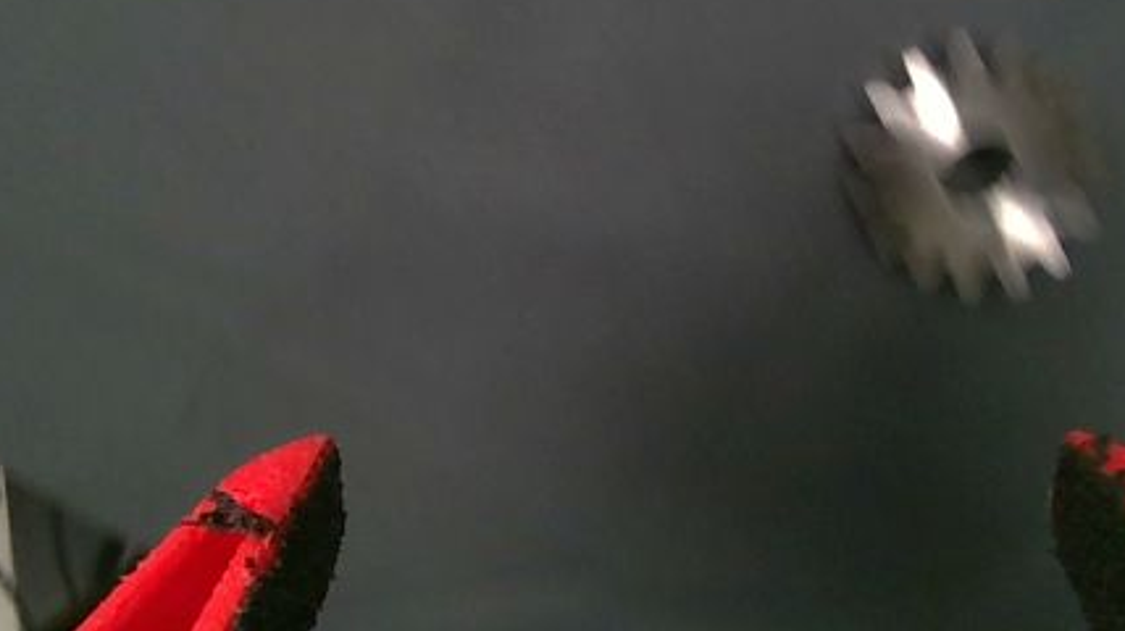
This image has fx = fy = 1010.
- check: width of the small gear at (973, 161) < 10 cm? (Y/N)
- Y
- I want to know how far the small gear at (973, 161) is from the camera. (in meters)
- 0.227 m
